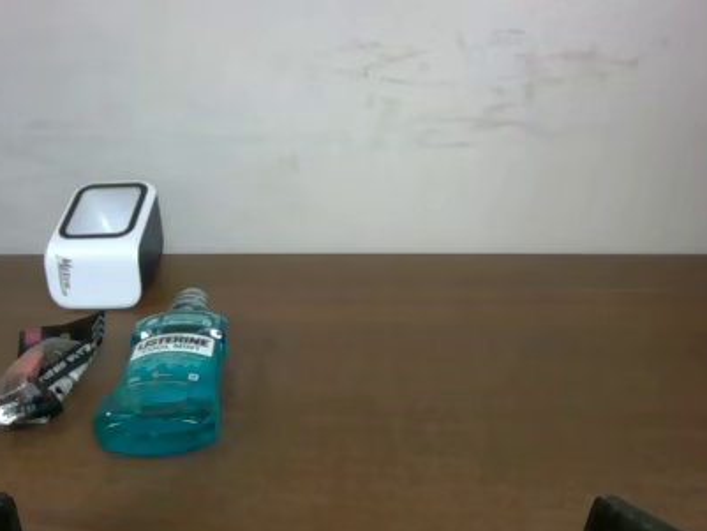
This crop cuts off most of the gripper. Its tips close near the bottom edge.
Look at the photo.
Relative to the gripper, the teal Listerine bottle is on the left.
